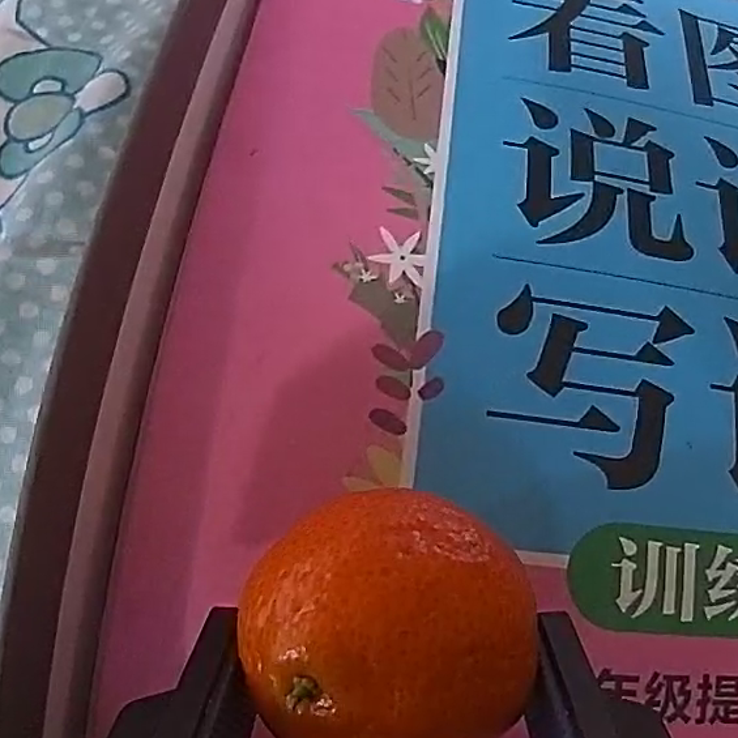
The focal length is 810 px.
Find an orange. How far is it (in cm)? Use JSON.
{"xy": [387, 617], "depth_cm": 9.3}
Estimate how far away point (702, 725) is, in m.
0.13
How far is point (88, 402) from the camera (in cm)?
12.1
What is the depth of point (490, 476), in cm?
14.1
